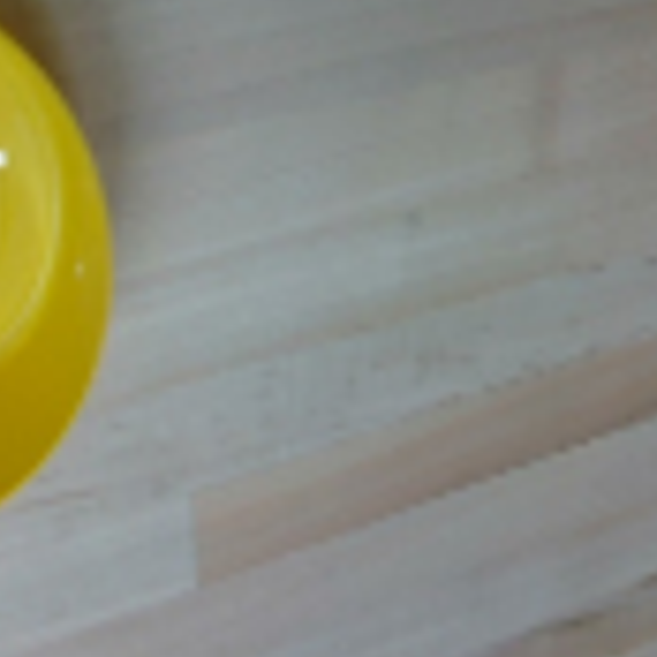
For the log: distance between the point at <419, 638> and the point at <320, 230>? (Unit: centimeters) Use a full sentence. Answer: A straight line from the point at <419, 638> to the point at <320, 230> would be 17.8 cm long.
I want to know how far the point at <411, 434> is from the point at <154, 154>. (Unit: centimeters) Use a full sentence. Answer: The real-world distance between the point at <411, 434> and the point at <154, 154> is approximately 15.3 cm.
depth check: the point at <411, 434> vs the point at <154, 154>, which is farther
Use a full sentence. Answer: From the camera's viewpoint, the farther of the point at <411, 434> and the point at <154, 154> is the point at <411, 434>.
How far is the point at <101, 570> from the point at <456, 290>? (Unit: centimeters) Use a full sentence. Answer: The distance separating the point at <101, 570> and the point at <456, 290> is roughly 17.7 cm.
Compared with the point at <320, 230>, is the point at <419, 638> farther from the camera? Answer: Yes.
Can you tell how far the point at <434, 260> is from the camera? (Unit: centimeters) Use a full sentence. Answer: Along the camera's viewing axis, the point at <434, 260> is 40.3 cm out.
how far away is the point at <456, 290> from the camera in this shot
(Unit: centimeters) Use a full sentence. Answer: From where the picture was taken, the point at <456, 290> is about 41.0 cm away.
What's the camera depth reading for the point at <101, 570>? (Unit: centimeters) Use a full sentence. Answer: The camera depth at the point at <101, 570> is 41.0 cm.
